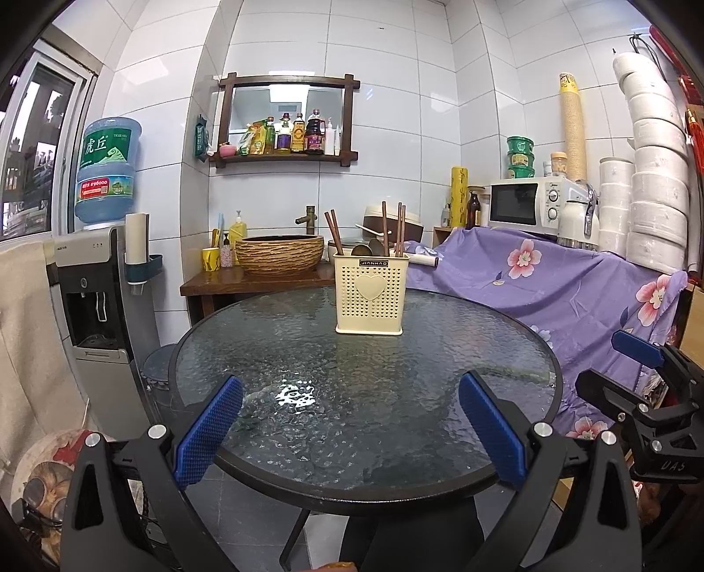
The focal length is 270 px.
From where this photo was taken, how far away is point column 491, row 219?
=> Approximately 118.3 cm
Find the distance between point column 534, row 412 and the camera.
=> Approximately 27.5 cm
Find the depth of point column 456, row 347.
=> Approximately 47.9 cm
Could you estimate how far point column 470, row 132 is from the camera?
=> Approximately 132.9 cm
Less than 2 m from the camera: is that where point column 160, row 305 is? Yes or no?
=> Yes
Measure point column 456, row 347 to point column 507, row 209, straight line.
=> Approximately 94.2 cm
